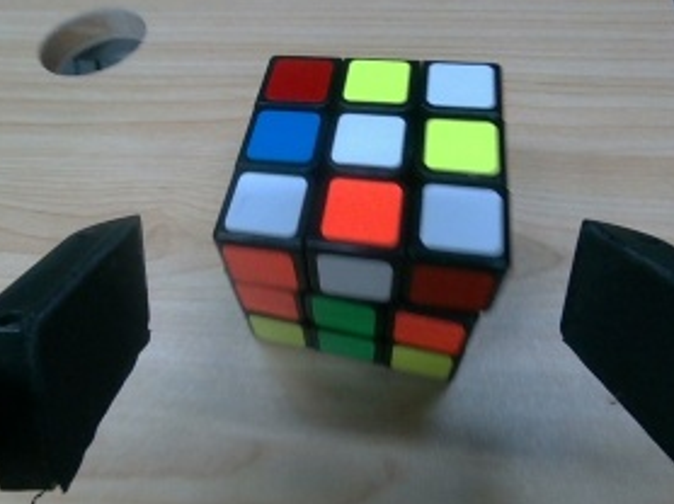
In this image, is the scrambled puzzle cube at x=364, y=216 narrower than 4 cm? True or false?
False

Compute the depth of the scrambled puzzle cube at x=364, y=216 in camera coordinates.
The camera is 4.0 in from the scrambled puzzle cube at x=364, y=216.

